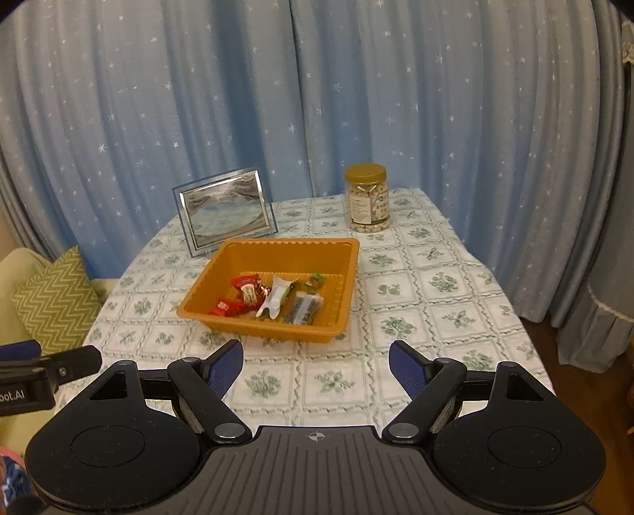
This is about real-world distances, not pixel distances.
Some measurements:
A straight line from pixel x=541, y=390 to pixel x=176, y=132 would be 0.99 m long.
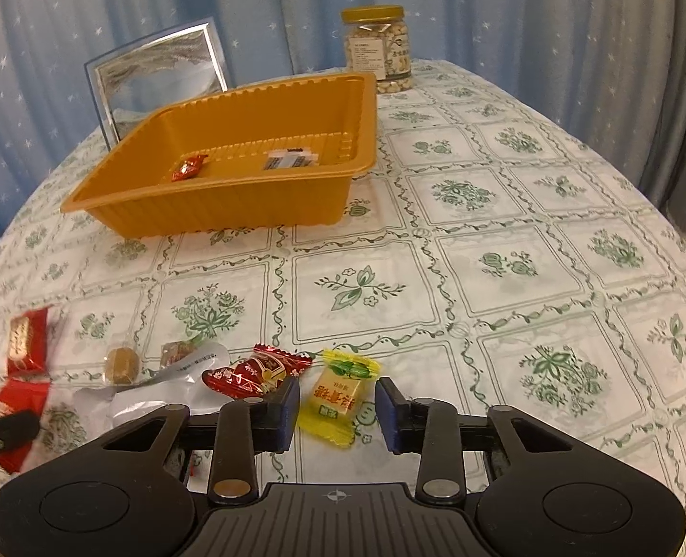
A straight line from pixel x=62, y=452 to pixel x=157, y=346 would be 0.10 m long.
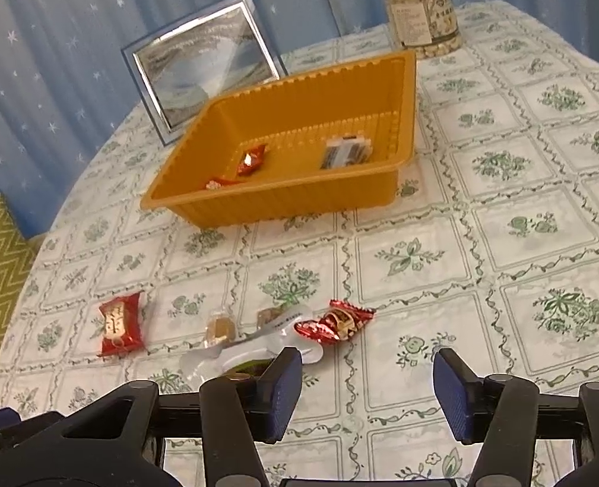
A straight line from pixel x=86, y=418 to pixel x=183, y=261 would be 0.37 m long.
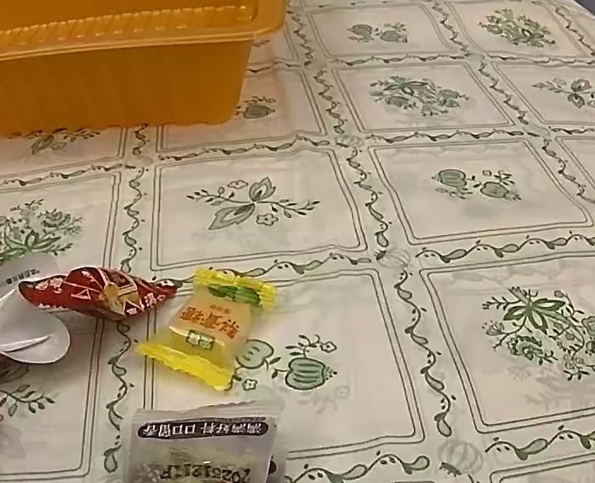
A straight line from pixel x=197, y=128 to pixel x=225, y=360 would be 0.16 m long.
